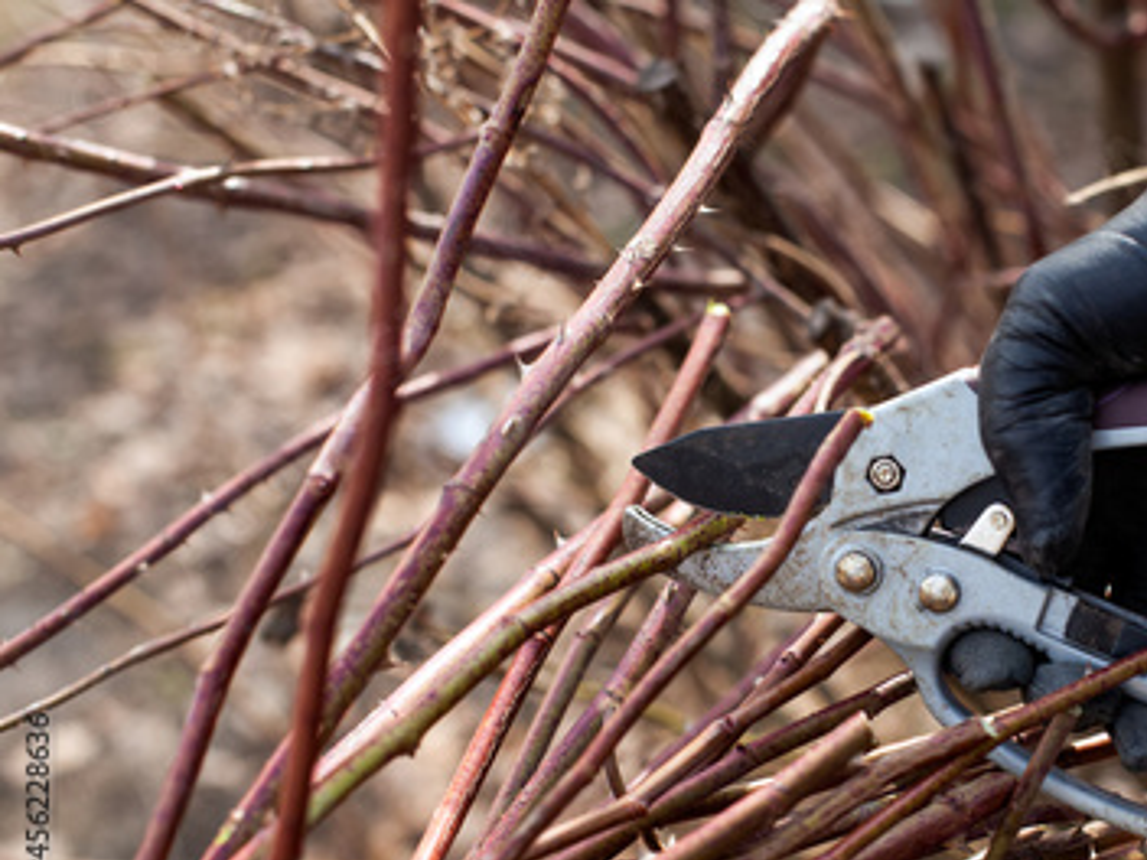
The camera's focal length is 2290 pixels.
Question: What's the minimum gripper opening that fits around the metal blade at (741, 464)? Roughly is fine.
Answer: 2 cm.

Question: What's the distance to the pruning shears from the camera position? Roughly is fine.
Answer: 58 cm.

Question: dist the pruning shears at (969, 574) to the metal blade at (741, 464)? Roughly is fine.
Answer: 6 cm.

